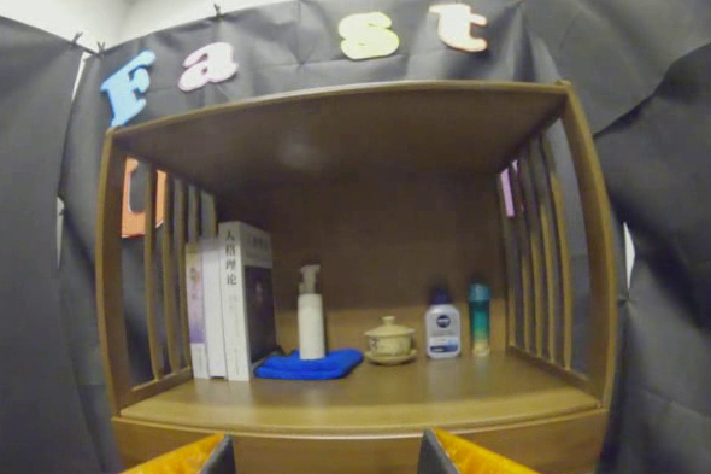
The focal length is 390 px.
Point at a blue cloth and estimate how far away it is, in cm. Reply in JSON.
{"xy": [286, 367], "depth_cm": 57.1}
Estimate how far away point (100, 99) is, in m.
1.201
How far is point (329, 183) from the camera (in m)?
0.687
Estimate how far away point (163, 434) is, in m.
0.364
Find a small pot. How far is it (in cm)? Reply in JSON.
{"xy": [387, 337], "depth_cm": 60.9}
